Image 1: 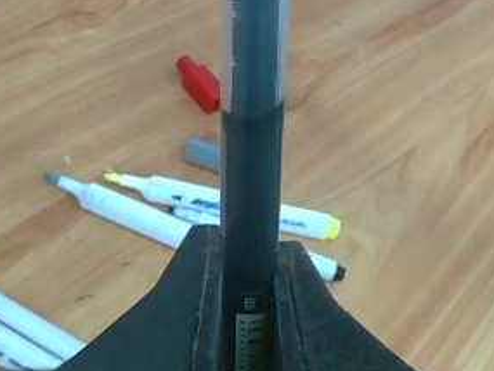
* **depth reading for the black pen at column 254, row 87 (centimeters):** 10.9
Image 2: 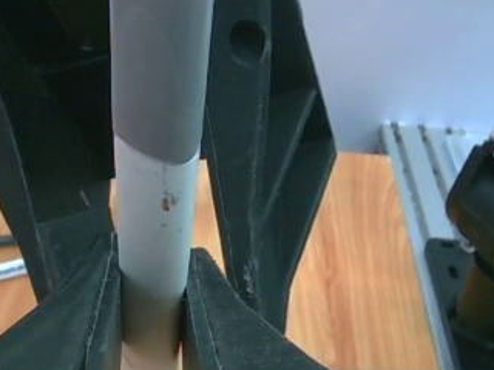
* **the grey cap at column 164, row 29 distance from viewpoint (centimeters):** 7.9
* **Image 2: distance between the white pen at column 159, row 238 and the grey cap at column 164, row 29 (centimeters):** 3.8
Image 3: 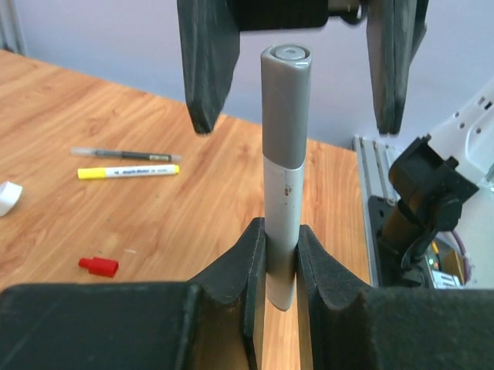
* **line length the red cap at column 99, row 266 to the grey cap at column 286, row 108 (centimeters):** 30.9
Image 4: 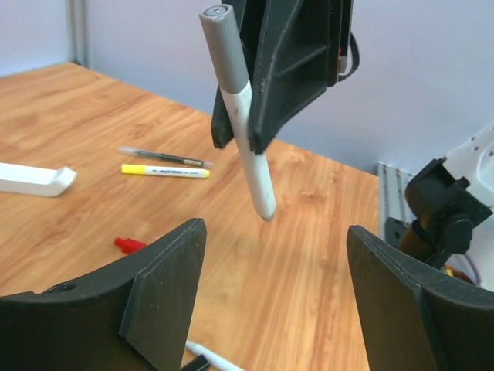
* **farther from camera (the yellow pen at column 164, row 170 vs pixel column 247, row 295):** yellow pen at column 164, row 170
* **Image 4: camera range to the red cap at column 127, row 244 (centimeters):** 36.9
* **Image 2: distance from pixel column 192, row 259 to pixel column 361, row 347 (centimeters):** 39.7
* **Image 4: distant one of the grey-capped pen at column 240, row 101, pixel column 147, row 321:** grey-capped pen at column 240, row 101
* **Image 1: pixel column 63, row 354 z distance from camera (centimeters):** 28.2
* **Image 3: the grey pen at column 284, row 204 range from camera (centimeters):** 10.0
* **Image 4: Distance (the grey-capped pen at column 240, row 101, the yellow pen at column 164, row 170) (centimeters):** 37.2
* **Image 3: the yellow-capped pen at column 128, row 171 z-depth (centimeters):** 45.0
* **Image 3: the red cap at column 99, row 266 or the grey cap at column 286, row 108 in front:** grey cap
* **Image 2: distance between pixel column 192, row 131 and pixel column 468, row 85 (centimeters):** 71.3
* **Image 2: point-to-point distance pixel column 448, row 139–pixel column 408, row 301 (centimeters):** 26.7
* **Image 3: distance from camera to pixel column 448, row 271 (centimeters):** 42.2
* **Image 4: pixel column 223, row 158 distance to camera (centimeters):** 57.2
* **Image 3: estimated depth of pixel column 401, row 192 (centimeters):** 36.6
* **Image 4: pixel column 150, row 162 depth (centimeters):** 51.8
